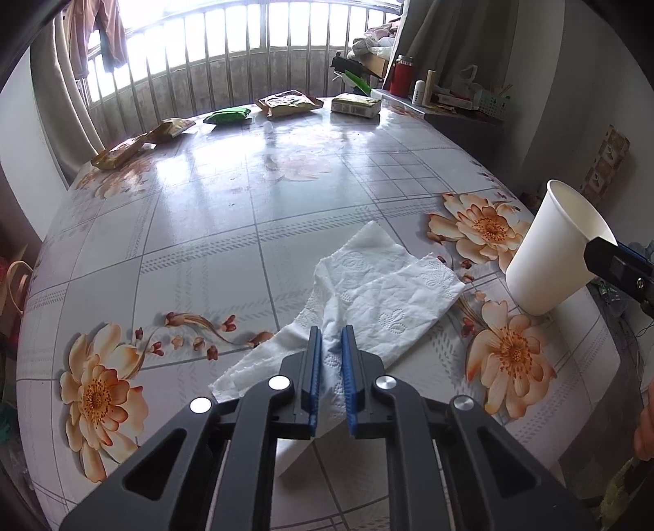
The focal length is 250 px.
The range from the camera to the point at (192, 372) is 11.5 centimetres.
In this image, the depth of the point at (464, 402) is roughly 6.1 centimetres.
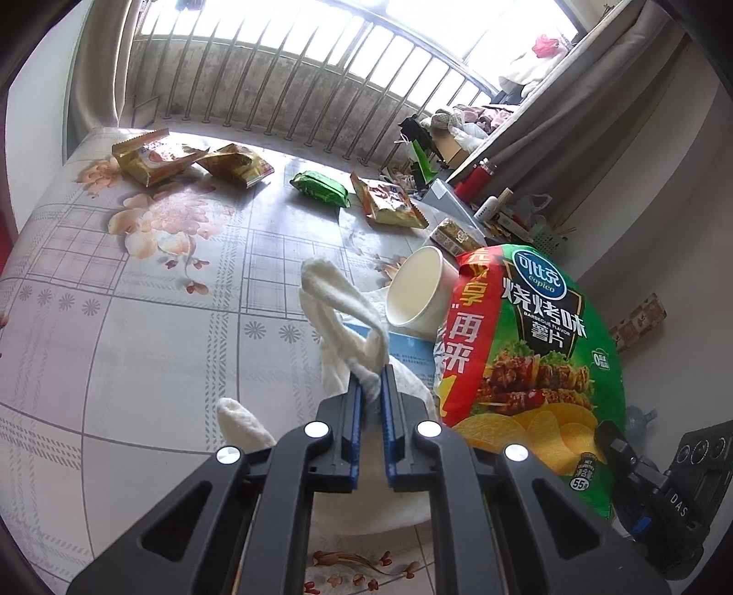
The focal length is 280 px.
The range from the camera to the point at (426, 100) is 151.1 centimetres.
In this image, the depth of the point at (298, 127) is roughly 155.6 centimetres.
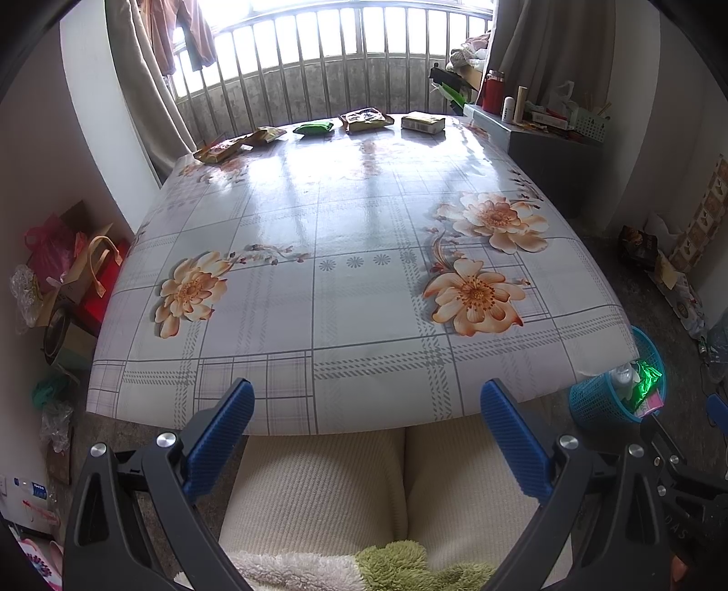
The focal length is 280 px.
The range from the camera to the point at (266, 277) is 24.8 centimetres.
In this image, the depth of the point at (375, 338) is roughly 20.3 centimetres.
